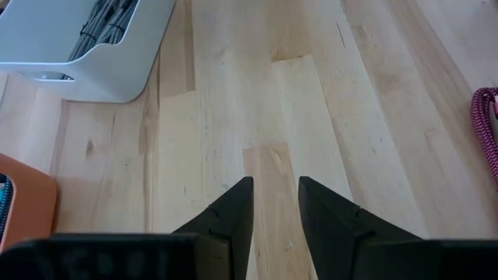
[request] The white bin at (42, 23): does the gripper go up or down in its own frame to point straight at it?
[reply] up
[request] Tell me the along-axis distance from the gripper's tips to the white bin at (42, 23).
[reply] approximately 0.226 m
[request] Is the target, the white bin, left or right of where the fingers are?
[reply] left
